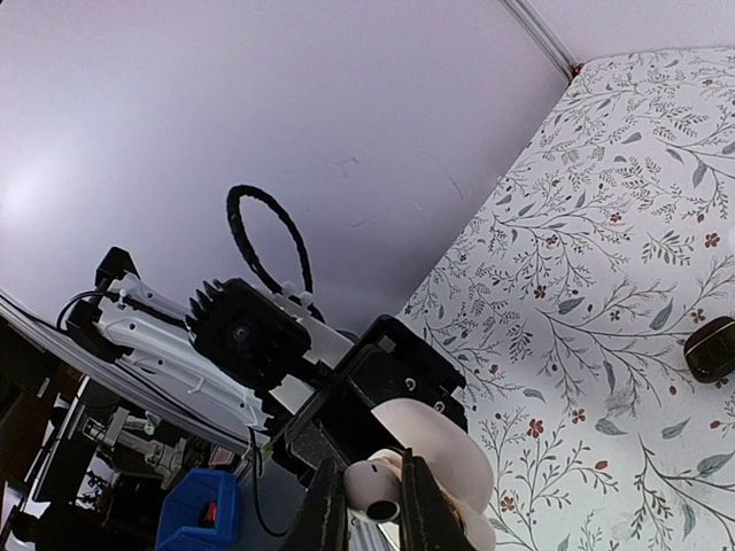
**Question:** I want the one farther from the camera, the spot at pixel (214, 94) or the spot at pixel (647, 417). Reply in plain English.
**Answer:** I think the spot at pixel (214, 94).

**Question:** please estimate depth for the spot at pixel (310, 124)
Measure in inches. Reply in plain English.
**Answer:** Its depth is about 23.5 inches.

**Question:** How far back from the lens is the spot at pixel (165, 155) in inches? Reply in plain English.
**Answer:** Estimated at 21.6 inches.

